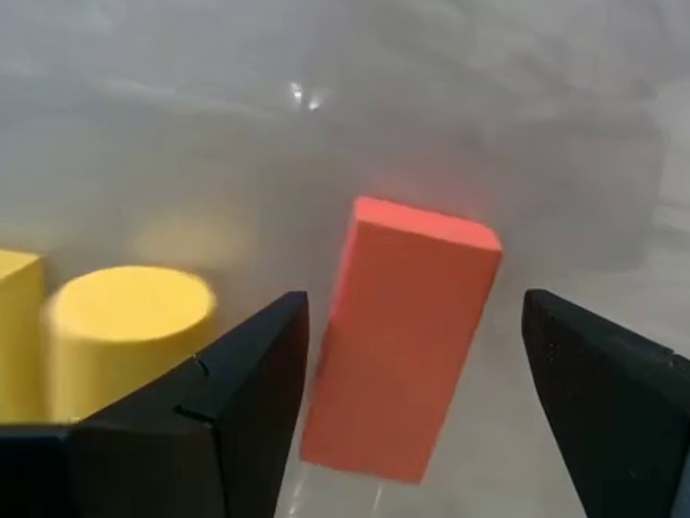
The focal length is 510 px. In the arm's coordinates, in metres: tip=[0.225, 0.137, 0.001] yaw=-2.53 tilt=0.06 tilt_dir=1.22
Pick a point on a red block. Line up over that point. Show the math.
Red block: at (405, 344)
Spot straight below the gripper: (428, 315)
Offset right in the picture ≈ -0.005 m
Offset up in the picture ≈ -0.003 m
Picture right, in the arm's axes = (cos(yaw), sin(yaw)) = (cos(-2.53), sin(-2.53)) = (-0.819, -0.574)
Picture up, in the arm's axes = (-sin(yaw), cos(yaw)) = (0.574, -0.819)
Move = offset right × picture right + offset up × picture up = -0.005 × (-0.819, -0.574) + (-0.003) × (0.574, -0.819) = (0.002, 0.005) m
New position = tip + move = (0.225, 0.137) + (0.002, 0.005) = (0.227, 0.142) m
Distance to move = √(0.002² + 0.005²) = 0.005 m
Lined up before moving (within 0.02 m)? 0.005 < 0.02, so yes
